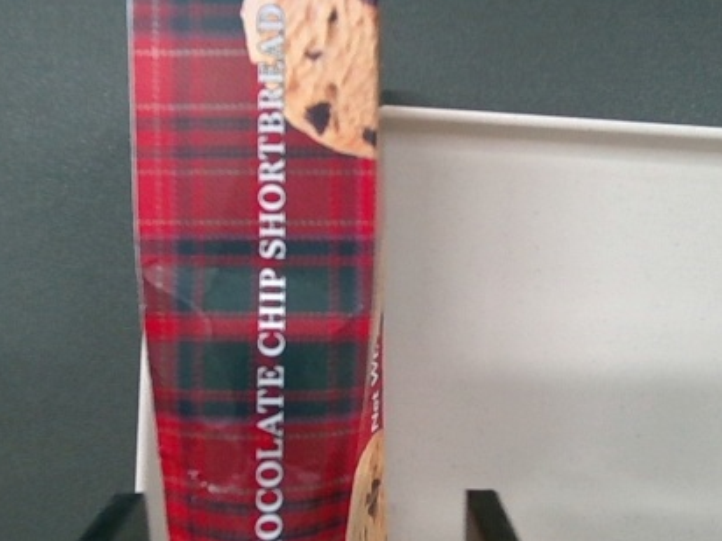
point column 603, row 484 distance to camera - 8 inches.
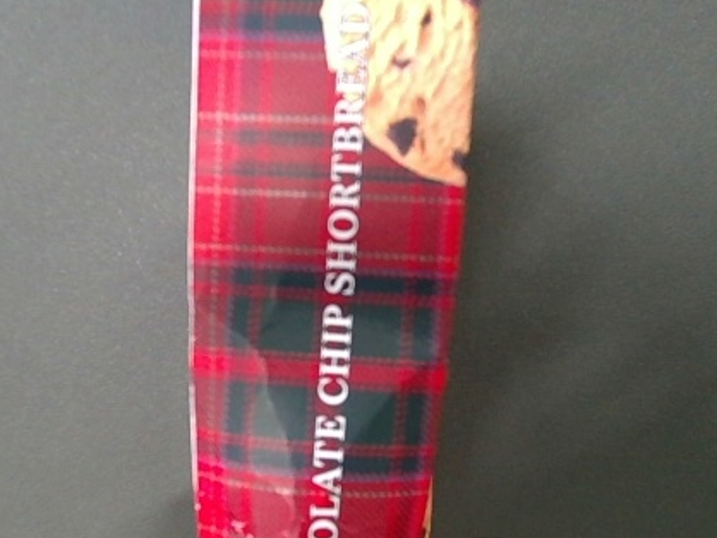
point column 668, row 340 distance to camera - 7 inches.
